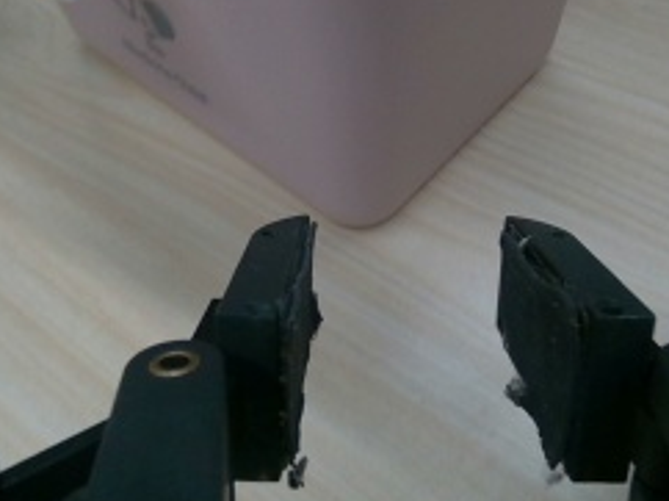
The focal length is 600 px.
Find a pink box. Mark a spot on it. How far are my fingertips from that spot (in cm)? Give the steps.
Where the fingertips would meet: at (403, 261), depth ≈ 11.2 cm
Pink box: at (333, 23), depth ≈ 15.5 cm
Ahead = object depth − fingertip depth = 15.5 − 11.2 = 4.3 cm
Right of the fingertips ≈ -1.5 cm
Down from the fingertips ≈ -5.9 cm
Straight-line distance = √(ahead² + right² + down²) = √(4.3² + (-1.5)² + (-5.9)²) = 7.5 cm
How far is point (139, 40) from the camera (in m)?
0.242
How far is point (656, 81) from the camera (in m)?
0.279
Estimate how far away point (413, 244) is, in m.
0.236
